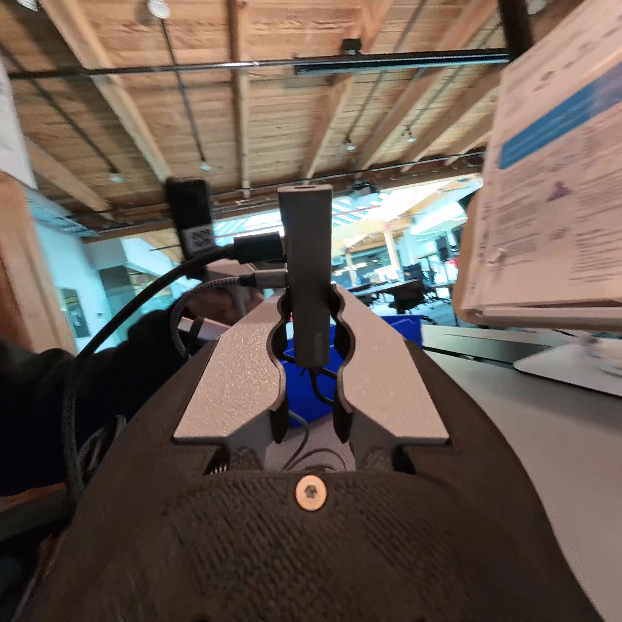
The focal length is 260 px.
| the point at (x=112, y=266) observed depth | 499.1 cm |
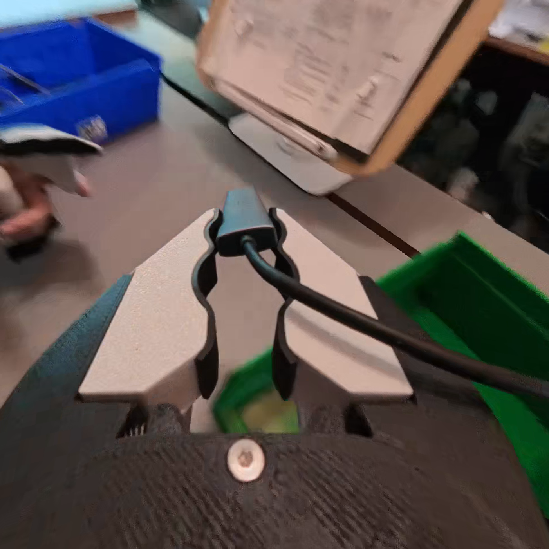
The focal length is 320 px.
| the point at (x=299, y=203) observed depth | 46.9 cm |
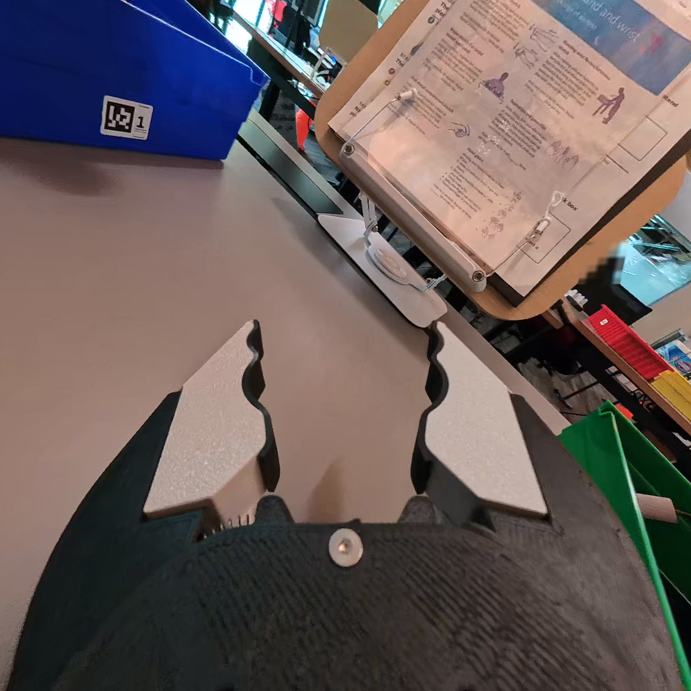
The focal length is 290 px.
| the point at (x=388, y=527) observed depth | 5.2 cm |
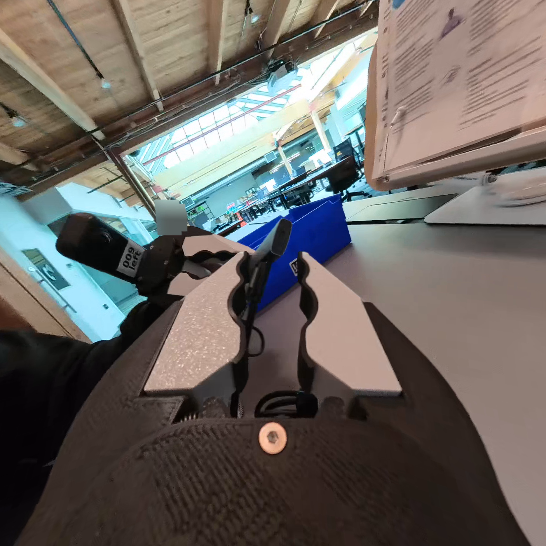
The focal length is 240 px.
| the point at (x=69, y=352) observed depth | 35.7 cm |
